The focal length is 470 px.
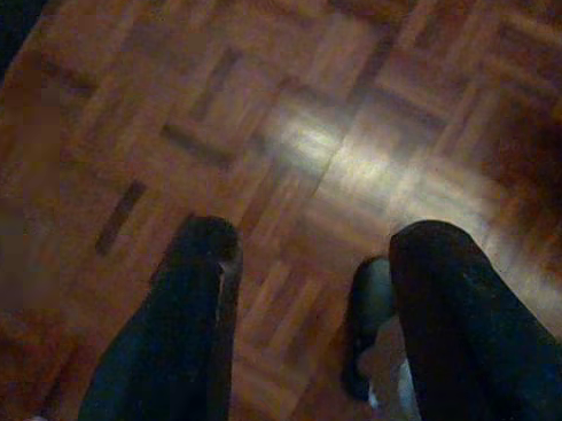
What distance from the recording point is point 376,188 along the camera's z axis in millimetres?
654

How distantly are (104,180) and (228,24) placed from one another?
0.296 m

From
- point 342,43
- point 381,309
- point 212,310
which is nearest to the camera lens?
point 212,310

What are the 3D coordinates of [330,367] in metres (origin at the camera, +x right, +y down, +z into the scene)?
(0.070, 0.217, 0.635)

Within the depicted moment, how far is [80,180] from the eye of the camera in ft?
2.235

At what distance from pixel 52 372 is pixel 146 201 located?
0.281 meters

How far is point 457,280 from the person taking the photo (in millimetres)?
73

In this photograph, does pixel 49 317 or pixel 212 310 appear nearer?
pixel 212 310

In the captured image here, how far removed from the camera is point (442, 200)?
64.5 centimetres

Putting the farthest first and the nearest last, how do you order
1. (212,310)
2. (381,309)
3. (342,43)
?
(342,43) > (381,309) > (212,310)

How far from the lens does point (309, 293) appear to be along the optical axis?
2.120ft

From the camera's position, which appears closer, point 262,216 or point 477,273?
point 477,273

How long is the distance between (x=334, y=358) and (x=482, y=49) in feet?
1.608

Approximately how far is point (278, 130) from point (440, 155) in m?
0.235

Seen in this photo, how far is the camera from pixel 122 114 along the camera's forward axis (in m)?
0.688

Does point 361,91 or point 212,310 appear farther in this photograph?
point 361,91

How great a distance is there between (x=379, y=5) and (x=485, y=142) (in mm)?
256

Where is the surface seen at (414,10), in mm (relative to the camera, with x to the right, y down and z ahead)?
(198, -295, 678)

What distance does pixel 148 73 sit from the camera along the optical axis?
69.2 cm

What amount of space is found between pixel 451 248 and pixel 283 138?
23.39 inches

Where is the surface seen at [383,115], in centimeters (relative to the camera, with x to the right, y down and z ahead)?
(14.9, -13.7, 66.4)

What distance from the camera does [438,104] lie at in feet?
2.167

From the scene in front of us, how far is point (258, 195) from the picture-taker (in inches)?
26.18
